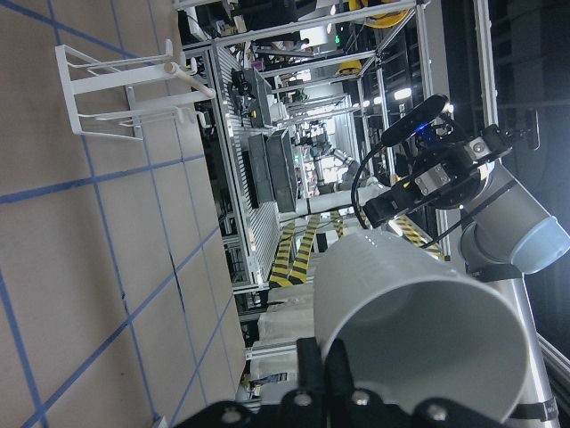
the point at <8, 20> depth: 0.520 m
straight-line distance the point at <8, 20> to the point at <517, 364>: 0.648 m
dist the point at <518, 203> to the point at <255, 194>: 1.659 m
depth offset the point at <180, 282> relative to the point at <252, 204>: -1.153 m
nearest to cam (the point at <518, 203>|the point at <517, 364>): The point at <517, 364>
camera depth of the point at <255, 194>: 2.119 m
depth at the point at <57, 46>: 0.610 m
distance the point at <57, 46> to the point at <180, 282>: 0.546 m
